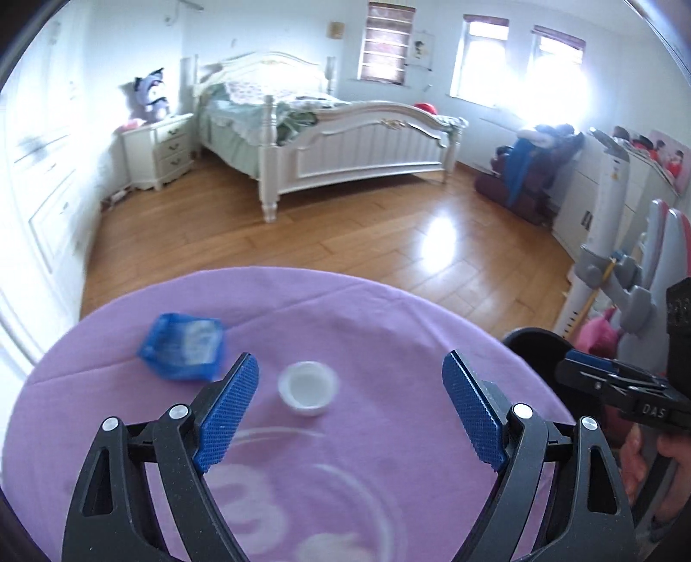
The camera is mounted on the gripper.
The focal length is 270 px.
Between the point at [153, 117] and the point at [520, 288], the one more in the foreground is the point at [520, 288].
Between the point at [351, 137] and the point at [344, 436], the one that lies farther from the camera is the point at [351, 137].
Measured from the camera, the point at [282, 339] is 21 centimeters away.
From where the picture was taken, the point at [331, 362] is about 20 centimeters away.
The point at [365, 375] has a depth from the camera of 20 centimeters.
